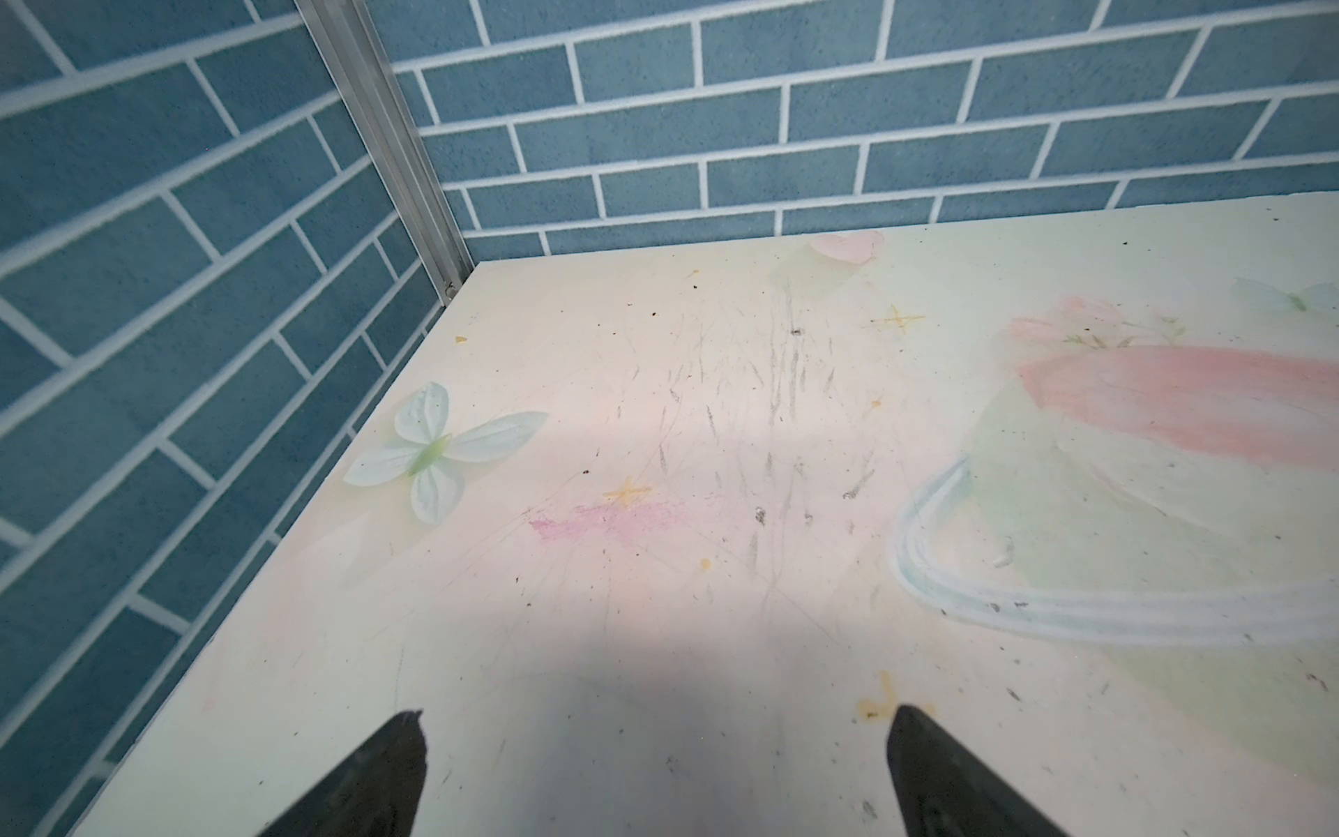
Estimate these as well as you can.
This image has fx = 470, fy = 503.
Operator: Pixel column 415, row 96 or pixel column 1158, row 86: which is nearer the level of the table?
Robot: Pixel column 1158, row 86
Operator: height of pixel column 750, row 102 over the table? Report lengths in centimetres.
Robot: 8.5 centimetres
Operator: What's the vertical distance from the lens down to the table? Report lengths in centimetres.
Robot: 18.3 centimetres
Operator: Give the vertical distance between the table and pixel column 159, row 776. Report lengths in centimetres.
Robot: 0.0 centimetres
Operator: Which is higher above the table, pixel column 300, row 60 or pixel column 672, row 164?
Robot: Pixel column 300, row 60
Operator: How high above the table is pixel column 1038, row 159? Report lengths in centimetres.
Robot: 2.9 centimetres
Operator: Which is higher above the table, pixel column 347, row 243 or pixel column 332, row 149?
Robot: Pixel column 332, row 149
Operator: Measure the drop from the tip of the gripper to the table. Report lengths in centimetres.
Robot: 8.1 centimetres
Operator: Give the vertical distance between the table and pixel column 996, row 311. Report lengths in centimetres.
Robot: 0.0 centimetres
